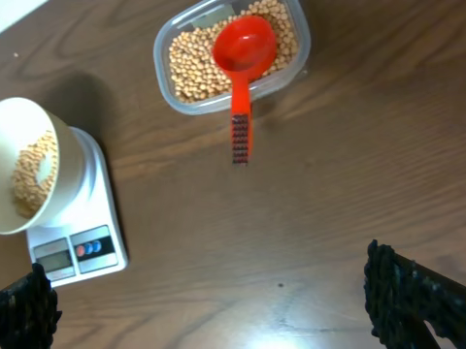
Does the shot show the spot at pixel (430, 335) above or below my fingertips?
In the shot, the spot at pixel (430, 335) is below the fingertips.

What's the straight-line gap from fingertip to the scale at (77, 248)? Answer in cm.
That's about 37.8 centimeters.

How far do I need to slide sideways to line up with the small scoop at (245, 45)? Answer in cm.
Around 4.8 centimeters right.

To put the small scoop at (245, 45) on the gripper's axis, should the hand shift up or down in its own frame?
It's up in the gripper's frame.

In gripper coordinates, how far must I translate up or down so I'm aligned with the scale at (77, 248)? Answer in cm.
Move the gripper 20.0 centimeters down.

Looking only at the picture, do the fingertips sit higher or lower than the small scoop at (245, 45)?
In the picture, the fingertips appear lower than the small scoop at (245, 45).

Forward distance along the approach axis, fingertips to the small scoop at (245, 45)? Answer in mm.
About 292 millimeters.

